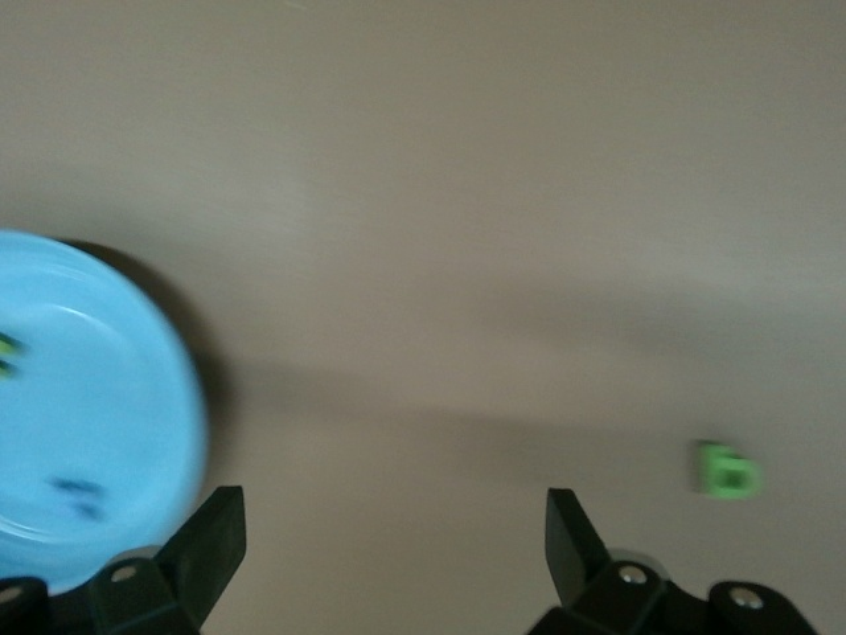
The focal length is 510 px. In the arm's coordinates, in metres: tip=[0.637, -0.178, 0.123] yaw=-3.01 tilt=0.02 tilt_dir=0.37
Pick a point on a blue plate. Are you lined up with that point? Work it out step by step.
Blue plate: pixel (94, 397)
Going straight down, the gripper lands at: (414, 411)
Error right in the picture ~ -0.183 m
Error up in the picture ~ 0.011 m
Picture right, in the arm's axes = (cos(yaw), sin(yaw)) = (cos(-3.01), sin(-3.01)) = (-0.991, -0.131)
Picture up, in the arm's axes = (-sin(yaw), cos(yaw)) = (0.131, -0.991)
Move = error right * picture right + error up * picture up = -0.183 * (-0.991, -0.131) + 0.011 * (0.131, -0.991) = (0.183, 0.013) m
Goal = tip + move = (0.637, -0.178) + (0.183, 0.013) = (0.820, -0.165) m
Distance to move = sqrt(0.183**2 + 0.013**2) = 0.183 m
Lined up (within 0.02 m)? 0.183 >= 0.02, so no
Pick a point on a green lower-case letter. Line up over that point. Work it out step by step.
Green lower-case letter: pixel (723, 471)
Going straight down, the gripper lands at: (414, 411)
Error right in the picture ~ 0.173 m
Error up in the picture ~ -0.035 m
Picture right, in the arm's axes = (cos(yaw), sin(yaw)) = (cos(-3.01), sin(-3.01)) = (-0.991, -0.131)
Picture up, in the arm's axes = (-sin(yaw), cos(yaw)) = (0.131, -0.991)
Move = error right * picture right + error up * picture up = 0.173 * (-0.991, -0.131) + (-0.035) * (0.131, -0.991) = (-0.176, 0.012) m
Goal = tip + move = (0.637, -0.178) + (-0.176, 0.012) = (0.461, -0.166) m
Distance to move = sqrt((-0.176)**2 + 0.012**2) = 0.176 m
Lined up before the move (within 0.02 m)? 0.176 >= 0.02, so no
